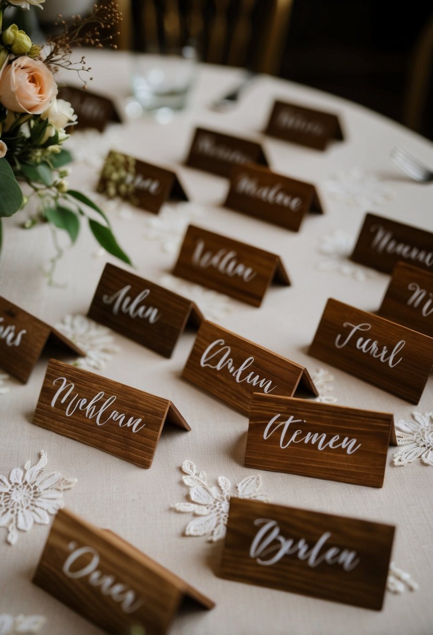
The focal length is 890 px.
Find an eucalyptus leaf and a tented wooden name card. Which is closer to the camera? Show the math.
Eucalyptus leaf: pixel (107, 240), depth ~ 63.3 cm
Tented wooden name card: pixel (308, 552), depth ~ 47.5 cm
Comparison: 47.5 < 63.3
Closer to the camera: tented wooden name card
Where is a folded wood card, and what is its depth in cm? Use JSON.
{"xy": [104, 413], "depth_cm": 54.4}
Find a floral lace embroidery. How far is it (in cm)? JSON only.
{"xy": [214, 501], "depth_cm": 51.6}
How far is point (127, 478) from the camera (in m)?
0.53
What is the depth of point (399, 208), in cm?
78.8
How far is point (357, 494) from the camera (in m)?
0.53
